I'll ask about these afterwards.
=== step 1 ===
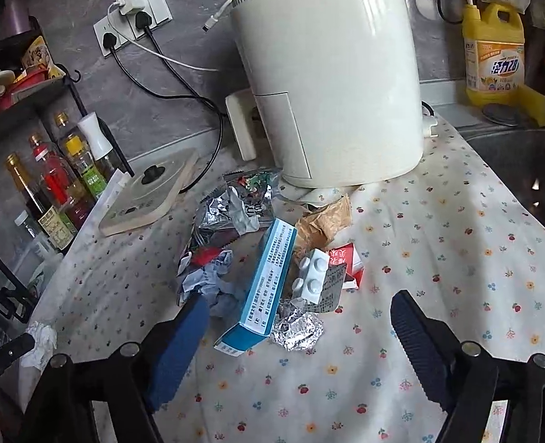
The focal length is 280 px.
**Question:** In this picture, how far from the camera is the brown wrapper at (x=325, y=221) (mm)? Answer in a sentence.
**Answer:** The distance from the camera to the brown wrapper at (x=325, y=221) comes out to 251 millimetres.

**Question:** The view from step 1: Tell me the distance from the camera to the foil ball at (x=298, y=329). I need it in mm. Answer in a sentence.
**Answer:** The camera is separated from the foil ball at (x=298, y=329) by 189 millimetres.

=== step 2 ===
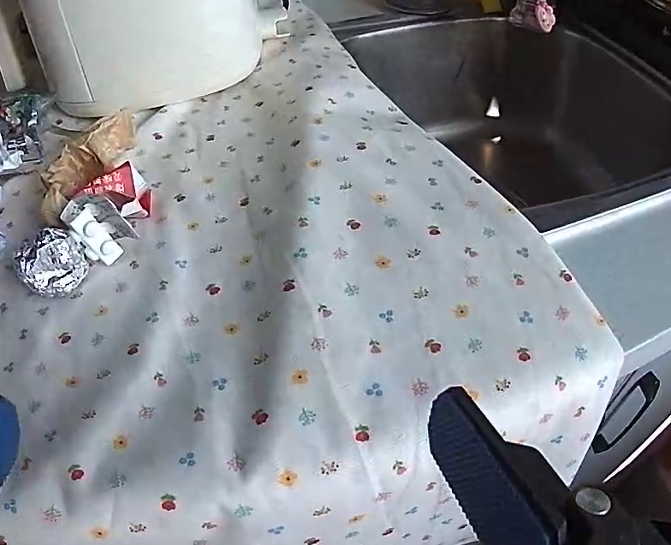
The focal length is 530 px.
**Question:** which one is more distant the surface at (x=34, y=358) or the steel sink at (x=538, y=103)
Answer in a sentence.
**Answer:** As for the surface at (x=34, y=358) and the steel sink at (x=538, y=103), the farther away is the steel sink at (x=538, y=103).

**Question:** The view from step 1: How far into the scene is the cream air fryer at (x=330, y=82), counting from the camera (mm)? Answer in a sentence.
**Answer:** From where the picture was taken, the cream air fryer at (x=330, y=82) is about 247 millimetres away.

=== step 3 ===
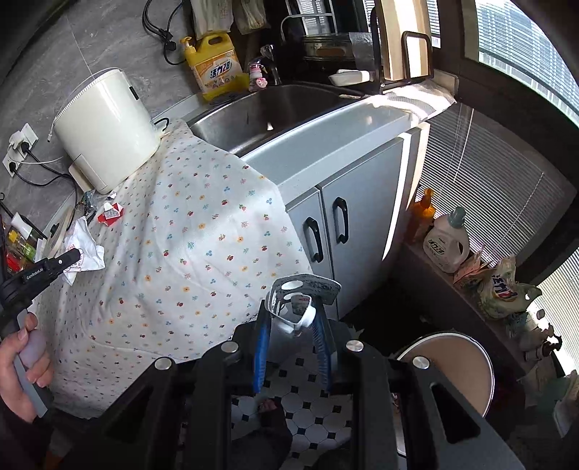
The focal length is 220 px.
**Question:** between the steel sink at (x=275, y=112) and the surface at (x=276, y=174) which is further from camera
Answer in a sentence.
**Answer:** Of the steel sink at (x=275, y=112) and the surface at (x=276, y=174), the more remote from the camera is the steel sink at (x=275, y=112).

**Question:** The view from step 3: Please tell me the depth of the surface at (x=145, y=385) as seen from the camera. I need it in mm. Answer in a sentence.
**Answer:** From the lens, the surface at (x=145, y=385) is about 50 millimetres away.

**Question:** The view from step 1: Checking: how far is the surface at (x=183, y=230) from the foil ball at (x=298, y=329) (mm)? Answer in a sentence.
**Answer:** As the crow flies, the surface at (x=183, y=230) to the foil ball at (x=298, y=329) is 249 millimetres.

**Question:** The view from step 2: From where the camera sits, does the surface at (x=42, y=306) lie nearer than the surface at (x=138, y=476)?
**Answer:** no

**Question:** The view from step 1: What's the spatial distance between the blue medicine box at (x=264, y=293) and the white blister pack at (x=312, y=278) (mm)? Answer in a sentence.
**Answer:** Between the blue medicine box at (x=264, y=293) and the white blister pack at (x=312, y=278), the distance is 34 millimetres.

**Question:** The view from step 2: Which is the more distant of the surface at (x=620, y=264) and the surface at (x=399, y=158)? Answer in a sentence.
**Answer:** From the camera's viewpoint, the farther of the surface at (x=620, y=264) and the surface at (x=399, y=158) is the surface at (x=399, y=158).

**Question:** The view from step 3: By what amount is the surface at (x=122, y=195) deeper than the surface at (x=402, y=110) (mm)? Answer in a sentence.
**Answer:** Along the optical axis, the surface at (x=122, y=195) is offset behind the surface at (x=402, y=110) by 67 millimetres.

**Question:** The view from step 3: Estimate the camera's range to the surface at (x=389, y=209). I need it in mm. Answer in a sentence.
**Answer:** The surface at (x=389, y=209) has a depth from the camera of 499 millimetres.

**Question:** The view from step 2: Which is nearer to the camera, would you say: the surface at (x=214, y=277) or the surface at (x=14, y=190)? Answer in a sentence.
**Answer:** Looking at the surface at (x=214, y=277) and the surface at (x=14, y=190), the camera sits closer to the surface at (x=214, y=277).

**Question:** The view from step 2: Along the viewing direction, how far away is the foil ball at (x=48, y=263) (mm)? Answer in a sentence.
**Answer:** From where the picture was taken, the foil ball at (x=48, y=263) is about 271 millimetres away.

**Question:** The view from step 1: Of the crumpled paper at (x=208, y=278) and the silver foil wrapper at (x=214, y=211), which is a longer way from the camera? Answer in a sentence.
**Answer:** Between the crumpled paper at (x=208, y=278) and the silver foil wrapper at (x=214, y=211), the one lying at greater depth is the silver foil wrapper.

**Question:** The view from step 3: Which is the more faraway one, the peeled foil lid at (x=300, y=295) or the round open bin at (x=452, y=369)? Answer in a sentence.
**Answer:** Depth comparison of the peeled foil lid at (x=300, y=295) and the round open bin at (x=452, y=369): the farther is the round open bin.

